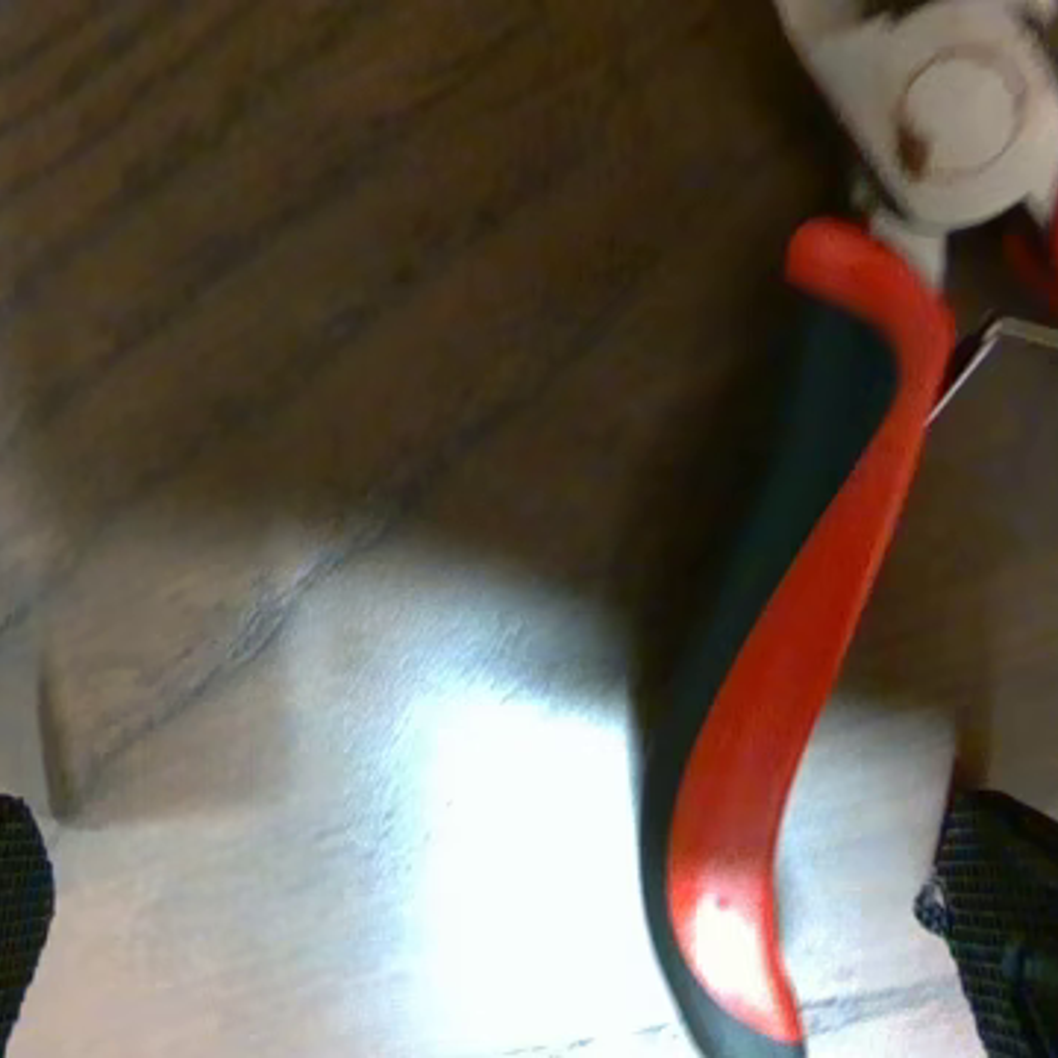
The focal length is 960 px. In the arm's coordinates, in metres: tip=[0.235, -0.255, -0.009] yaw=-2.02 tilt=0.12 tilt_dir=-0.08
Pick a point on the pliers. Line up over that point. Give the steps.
Pliers: at (977, 136)
Where the gripper would land: (476, 842)
Gap right in the picture ≈ 0.035 m
Gap up in the picture ≈ 0.068 m
Picture right, in the arm's axes = (cos(yaw), sin(yaw)) = (cos(-2.02), sin(-2.02)) = (-0.434, -0.901)
Picture up, in the arm's axes = (-sin(yaw), cos(yaw)) = (0.901, -0.434)
Move = gap right × picture right + gap up × picture up = 0.035 × (-0.434, -0.901) + 0.068 × (0.901, -0.434) = (0.046, -0.061) m
Goal = tip + move = (0.235, -0.255) + (0.046, -0.061) = (0.281, -0.316) m
Length of the move = √(0.046² + (-0.061)²) = 0.076 m
Lined up already (within 0.02 m)? 0.076 ≥ 0.02, so no
